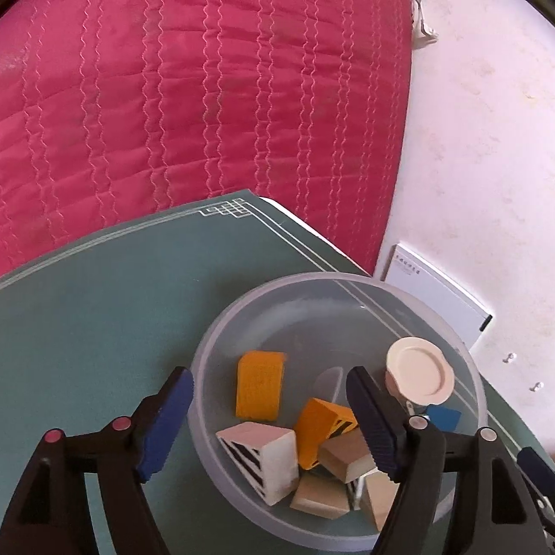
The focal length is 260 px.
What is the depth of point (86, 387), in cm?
17.6
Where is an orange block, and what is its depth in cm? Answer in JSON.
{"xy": [259, 384], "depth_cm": 16.8}
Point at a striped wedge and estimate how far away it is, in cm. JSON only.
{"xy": [261, 457], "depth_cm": 12.1}
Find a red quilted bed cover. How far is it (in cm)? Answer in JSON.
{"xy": [141, 106], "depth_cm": 29.1}
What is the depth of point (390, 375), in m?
0.179
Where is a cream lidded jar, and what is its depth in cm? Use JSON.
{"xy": [419, 371], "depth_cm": 18.2}
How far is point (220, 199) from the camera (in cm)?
44.6
